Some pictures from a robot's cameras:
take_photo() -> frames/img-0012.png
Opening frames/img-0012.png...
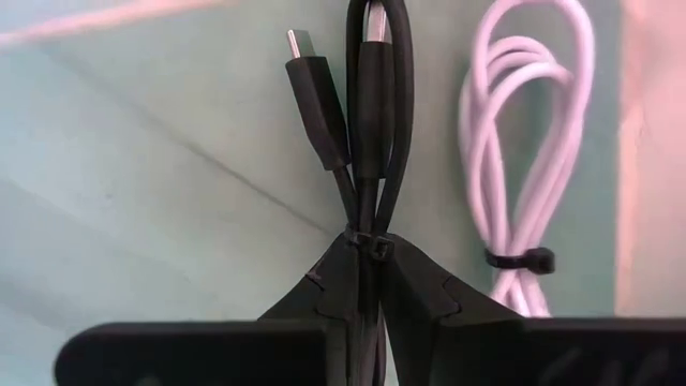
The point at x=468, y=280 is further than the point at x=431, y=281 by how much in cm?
About 3.9 centimetres.
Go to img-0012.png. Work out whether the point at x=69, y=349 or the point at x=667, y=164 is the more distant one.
The point at x=667, y=164.
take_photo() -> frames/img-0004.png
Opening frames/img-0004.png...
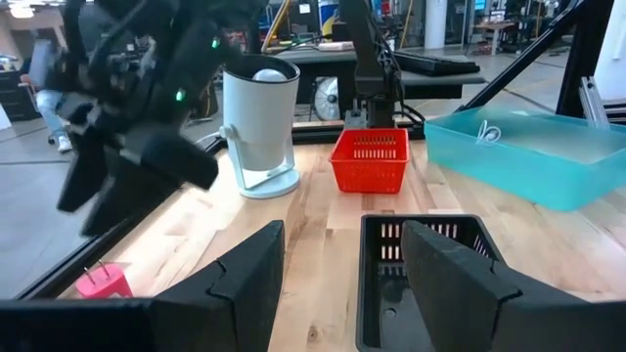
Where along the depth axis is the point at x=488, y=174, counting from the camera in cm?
About 47.0 centimetres.
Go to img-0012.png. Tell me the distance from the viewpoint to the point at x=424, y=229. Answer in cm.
About 10.7 centimetres.
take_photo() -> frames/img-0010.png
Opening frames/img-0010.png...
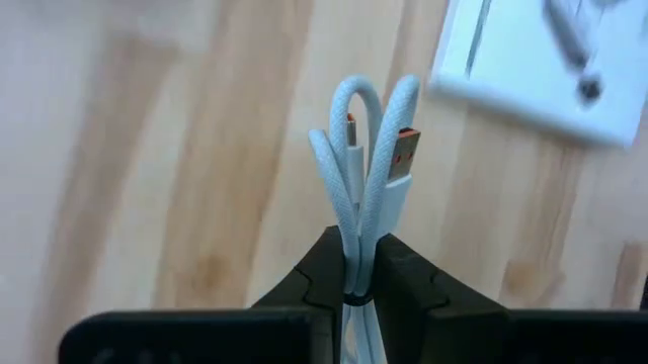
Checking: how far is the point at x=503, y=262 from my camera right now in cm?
About 17.6 centimetres.
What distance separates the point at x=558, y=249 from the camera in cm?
About 18.2 centimetres.
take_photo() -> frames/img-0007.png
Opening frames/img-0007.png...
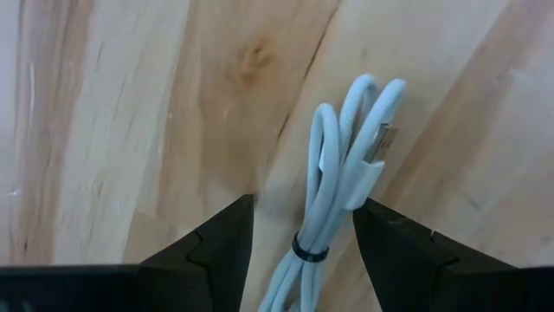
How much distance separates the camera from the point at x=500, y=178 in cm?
About 10.5 centimetres.
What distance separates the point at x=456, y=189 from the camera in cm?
About 10.6 centimetres.
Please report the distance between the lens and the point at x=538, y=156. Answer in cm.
About 10.1 centimetres.
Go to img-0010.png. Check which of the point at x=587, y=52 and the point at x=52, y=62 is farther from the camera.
The point at x=587, y=52.
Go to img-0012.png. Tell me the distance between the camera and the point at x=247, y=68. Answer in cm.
About 9.6 centimetres.
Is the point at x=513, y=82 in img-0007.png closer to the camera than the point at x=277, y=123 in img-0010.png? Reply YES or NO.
YES.
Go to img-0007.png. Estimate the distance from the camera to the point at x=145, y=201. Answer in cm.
About 10.2 centimetres.
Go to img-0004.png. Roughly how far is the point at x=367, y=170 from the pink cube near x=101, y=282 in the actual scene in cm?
About 33.4 centimetres.
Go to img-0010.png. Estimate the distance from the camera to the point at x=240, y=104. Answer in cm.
About 14.6 centimetres.
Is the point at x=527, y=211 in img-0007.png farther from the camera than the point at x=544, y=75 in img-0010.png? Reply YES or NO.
NO.
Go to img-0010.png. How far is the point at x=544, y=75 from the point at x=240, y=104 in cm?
About 14.4 centimetres.
